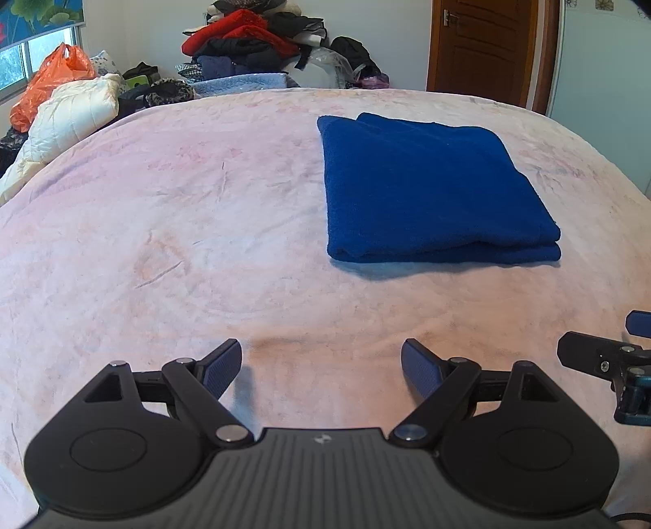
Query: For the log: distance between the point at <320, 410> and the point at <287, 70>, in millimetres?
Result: Just about 1936 millimetres.
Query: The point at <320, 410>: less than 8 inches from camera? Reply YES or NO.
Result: YES
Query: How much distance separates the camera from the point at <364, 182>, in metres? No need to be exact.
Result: Estimated at 0.24 metres.
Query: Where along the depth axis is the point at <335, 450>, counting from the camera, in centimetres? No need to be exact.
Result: Approximately 5 centimetres.
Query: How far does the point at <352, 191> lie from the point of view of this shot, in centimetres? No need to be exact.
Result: About 24 centimetres from the camera.
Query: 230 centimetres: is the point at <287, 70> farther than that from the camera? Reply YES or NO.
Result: NO
